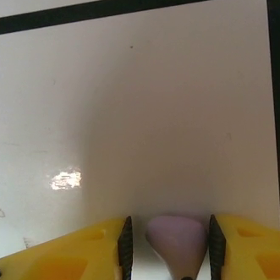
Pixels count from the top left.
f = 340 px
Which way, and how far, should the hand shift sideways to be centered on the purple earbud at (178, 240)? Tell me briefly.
0.002 metres to the right or so.
